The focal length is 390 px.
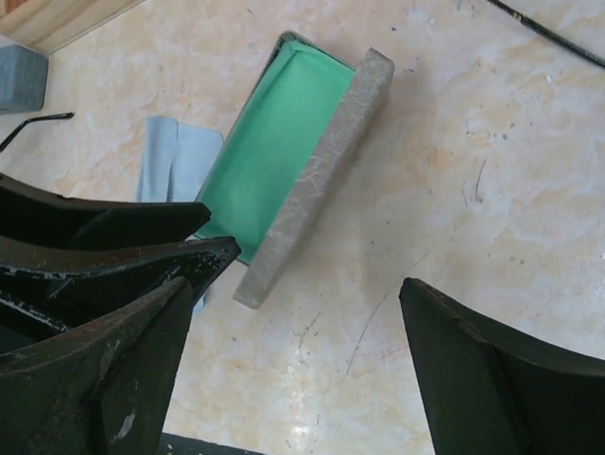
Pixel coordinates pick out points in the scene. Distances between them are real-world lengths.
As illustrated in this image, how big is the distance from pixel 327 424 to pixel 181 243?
0.169 metres

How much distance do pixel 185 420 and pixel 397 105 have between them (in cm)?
30.6

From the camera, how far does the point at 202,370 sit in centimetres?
32.8

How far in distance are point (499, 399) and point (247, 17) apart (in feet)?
1.130

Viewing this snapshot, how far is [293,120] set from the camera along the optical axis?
271 millimetres

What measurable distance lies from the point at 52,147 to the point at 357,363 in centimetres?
42.1

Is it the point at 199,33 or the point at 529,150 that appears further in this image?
the point at 199,33

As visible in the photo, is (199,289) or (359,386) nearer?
(199,289)

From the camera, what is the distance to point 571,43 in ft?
0.715

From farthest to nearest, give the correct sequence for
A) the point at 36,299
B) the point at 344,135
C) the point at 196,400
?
1. the point at 196,400
2. the point at 344,135
3. the point at 36,299

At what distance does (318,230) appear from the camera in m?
0.287

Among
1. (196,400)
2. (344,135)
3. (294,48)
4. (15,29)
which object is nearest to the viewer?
(344,135)

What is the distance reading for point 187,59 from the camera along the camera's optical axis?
1.187 ft

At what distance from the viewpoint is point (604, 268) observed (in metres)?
0.206

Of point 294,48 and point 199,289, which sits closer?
point 199,289

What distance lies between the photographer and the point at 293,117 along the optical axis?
0.271m

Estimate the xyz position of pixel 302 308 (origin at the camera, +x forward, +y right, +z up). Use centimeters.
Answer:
(28.9, 0.0, -6.0)

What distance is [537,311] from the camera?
219 millimetres

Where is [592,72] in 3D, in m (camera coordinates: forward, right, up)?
(0.215, 0.163, 0.087)

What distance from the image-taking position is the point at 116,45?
1.354 feet

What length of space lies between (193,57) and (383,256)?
0.252 meters

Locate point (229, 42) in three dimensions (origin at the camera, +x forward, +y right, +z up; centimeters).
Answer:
(34.0, -6.3, 16.1)

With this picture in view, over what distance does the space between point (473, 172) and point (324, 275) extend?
0.399ft
